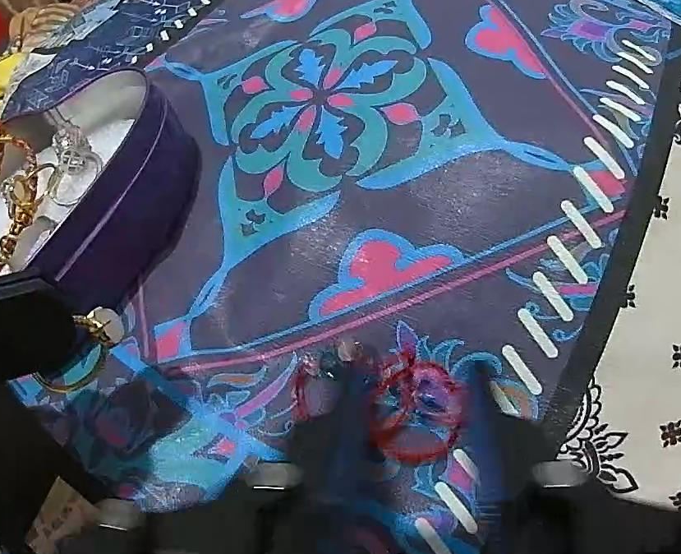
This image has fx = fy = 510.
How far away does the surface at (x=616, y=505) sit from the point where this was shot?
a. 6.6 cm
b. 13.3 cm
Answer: a
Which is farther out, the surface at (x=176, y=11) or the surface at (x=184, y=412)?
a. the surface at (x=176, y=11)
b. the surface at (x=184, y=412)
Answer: a
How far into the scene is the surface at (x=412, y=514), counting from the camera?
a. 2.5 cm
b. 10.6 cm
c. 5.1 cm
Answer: b
